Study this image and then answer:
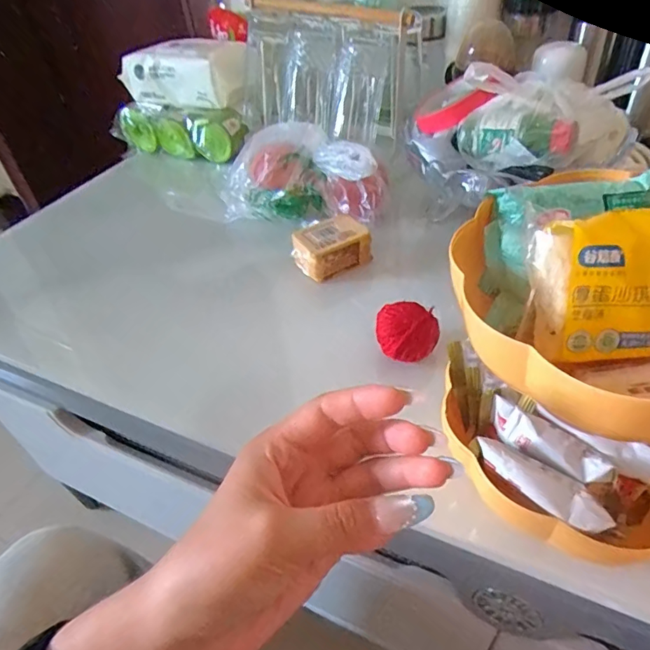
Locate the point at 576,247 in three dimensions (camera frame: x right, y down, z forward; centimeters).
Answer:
(11.1, -3.4, 21.6)

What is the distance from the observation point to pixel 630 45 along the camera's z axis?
0.599 m

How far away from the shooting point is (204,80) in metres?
0.706

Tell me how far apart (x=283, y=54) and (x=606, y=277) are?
21.83 inches

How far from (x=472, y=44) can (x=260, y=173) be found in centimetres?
33.0

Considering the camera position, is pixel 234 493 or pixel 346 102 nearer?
pixel 234 493

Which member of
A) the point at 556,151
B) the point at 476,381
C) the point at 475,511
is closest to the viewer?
the point at 476,381

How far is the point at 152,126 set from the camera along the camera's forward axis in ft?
2.487

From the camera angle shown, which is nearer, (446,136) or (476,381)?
(476,381)

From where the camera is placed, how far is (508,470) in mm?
274

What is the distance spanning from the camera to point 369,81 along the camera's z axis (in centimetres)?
60.8

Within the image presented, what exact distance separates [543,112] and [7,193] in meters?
1.610

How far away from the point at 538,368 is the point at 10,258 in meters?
0.717

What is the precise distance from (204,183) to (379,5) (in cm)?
37.2

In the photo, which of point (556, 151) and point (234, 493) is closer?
point (234, 493)

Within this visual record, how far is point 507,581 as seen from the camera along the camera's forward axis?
1.172ft

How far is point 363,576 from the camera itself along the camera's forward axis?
52.2 cm

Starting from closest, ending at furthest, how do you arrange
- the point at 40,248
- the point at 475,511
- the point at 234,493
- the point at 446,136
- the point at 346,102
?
the point at 234,493, the point at 475,511, the point at 446,136, the point at 346,102, the point at 40,248

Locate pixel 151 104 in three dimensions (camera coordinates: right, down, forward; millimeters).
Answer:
(-257, -326, 726)

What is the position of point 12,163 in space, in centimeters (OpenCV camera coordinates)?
(-97.8, -50.6, 153.8)

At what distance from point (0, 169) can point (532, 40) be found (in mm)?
1534

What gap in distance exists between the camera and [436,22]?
2.283 feet

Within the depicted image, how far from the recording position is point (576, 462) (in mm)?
276
